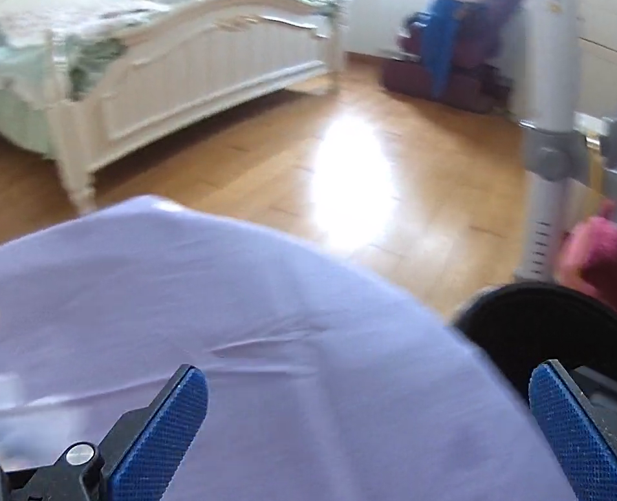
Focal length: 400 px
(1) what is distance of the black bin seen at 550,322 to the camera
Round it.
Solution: About 41 centimeters from the camera.
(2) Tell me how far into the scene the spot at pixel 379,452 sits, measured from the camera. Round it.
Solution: Somewhere near 17 centimeters.
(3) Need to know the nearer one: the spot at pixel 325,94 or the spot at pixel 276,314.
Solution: The closer one is the spot at pixel 276,314.
